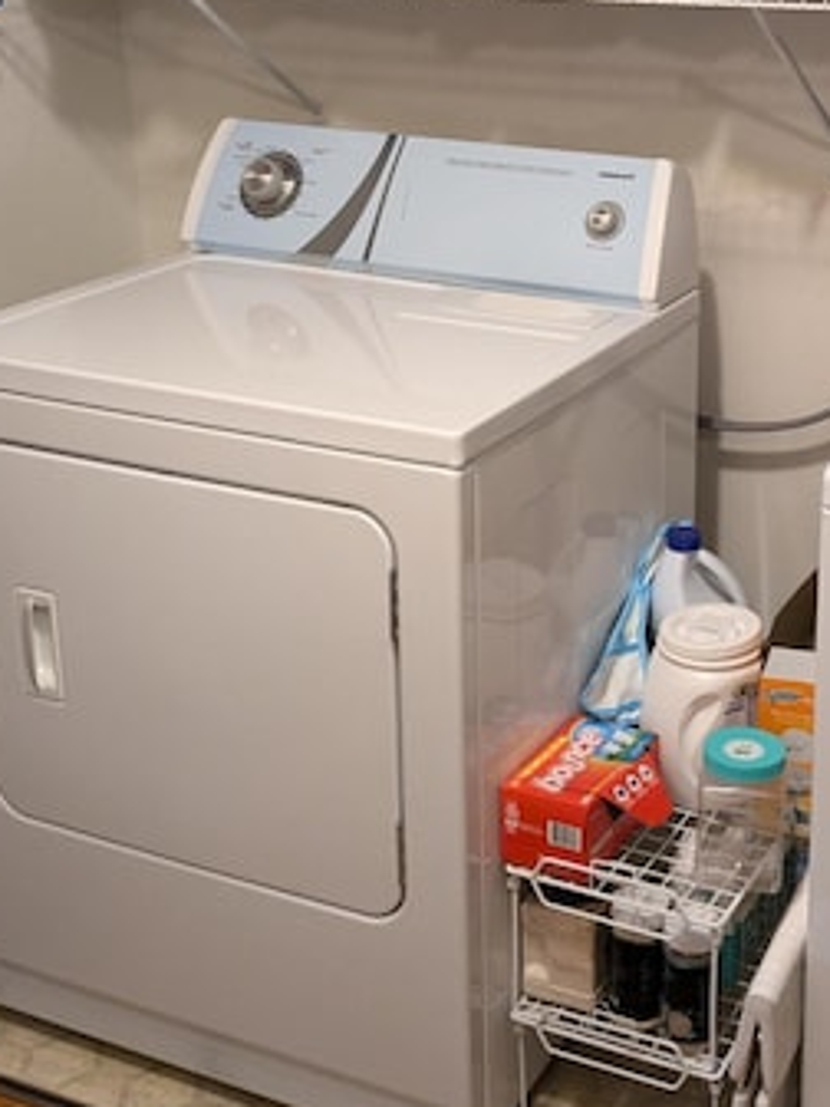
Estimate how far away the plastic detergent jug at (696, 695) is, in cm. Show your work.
Endpoints: (714, 602), (681, 810)
Real span ≈ 24.8 cm
Span in the image = √((714 − 681)² + (810 − 602)²) = 211 px
Focal length ≈ 1680 px
Depth = focal length × real span ÷ span in the image = 1680 × 24.8 ÷ 211 = 197.5 cm
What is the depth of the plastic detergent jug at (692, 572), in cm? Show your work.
Endpoints: (691, 522), (651, 638)
Real span ≈ 15.8 cm
Span in the image = √((691 − 651)² + (638 − 522)²) = 123 px
Depth = focal length × real span ÷ span in the image = 1680 × 15.8 ÷ 123 = 215.8 cm
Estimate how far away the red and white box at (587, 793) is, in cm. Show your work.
Endpoints: (499, 800), (672, 800)
Real span ≈ 19.5 cm
Span in the image = 672 − 499 = 173 px
Depth = focal length × real span ÷ span in the image = 1680 × 19.5 ÷ 173 = 189.4 cm
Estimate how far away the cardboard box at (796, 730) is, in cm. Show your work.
Endpoints: (800, 649), (800, 841)
Real span ≈ 22.5 cm
Span in the image = 841 − 649 = 192 px
Depth = focal length × real span ÷ span in the image = 1680 × 22.5 ÷ 192 = 196.9 cm
